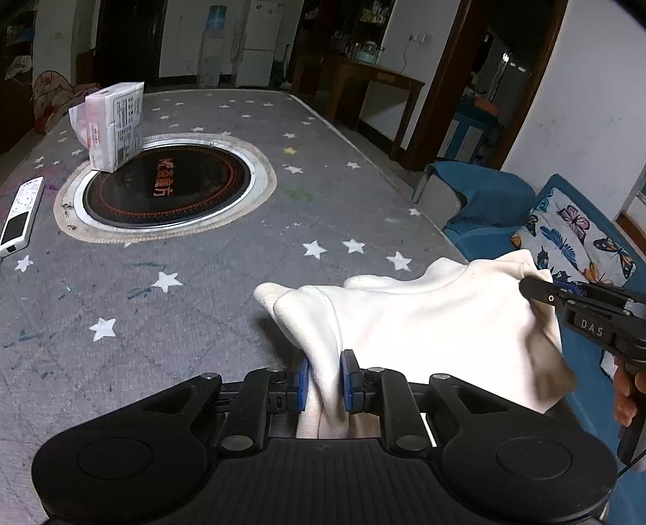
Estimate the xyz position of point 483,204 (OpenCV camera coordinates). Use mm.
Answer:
(627, -317, 1046)

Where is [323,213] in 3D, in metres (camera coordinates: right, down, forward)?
(-0.002, -0.083, 0.343)

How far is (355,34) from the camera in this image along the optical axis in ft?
8.026

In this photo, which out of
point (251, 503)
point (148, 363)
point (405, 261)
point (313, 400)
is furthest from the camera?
point (405, 261)

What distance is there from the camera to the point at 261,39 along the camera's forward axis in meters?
3.003

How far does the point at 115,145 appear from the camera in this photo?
306 millimetres

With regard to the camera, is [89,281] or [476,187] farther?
[476,187]

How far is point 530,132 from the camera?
1.291 metres

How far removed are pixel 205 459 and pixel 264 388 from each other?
0.037 meters

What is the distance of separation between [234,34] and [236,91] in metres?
3.818

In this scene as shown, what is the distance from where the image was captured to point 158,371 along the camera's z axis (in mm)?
171

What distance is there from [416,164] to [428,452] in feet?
8.540

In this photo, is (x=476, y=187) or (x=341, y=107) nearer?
(x=476, y=187)

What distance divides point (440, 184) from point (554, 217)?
2.098 feet

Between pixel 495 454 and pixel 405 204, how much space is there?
398 mm

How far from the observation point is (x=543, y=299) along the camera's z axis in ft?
0.645

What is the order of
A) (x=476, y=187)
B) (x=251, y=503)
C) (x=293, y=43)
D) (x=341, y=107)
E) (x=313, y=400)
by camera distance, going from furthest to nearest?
(x=293, y=43) → (x=341, y=107) → (x=476, y=187) → (x=313, y=400) → (x=251, y=503)

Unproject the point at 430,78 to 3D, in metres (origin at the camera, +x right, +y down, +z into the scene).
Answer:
(0.820, -1.604, 1.836)

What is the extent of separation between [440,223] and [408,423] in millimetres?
1163

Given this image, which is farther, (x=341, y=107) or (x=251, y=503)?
(x=341, y=107)

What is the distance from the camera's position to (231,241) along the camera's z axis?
275mm

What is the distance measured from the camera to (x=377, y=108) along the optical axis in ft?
8.053

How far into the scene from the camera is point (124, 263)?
0.224 m
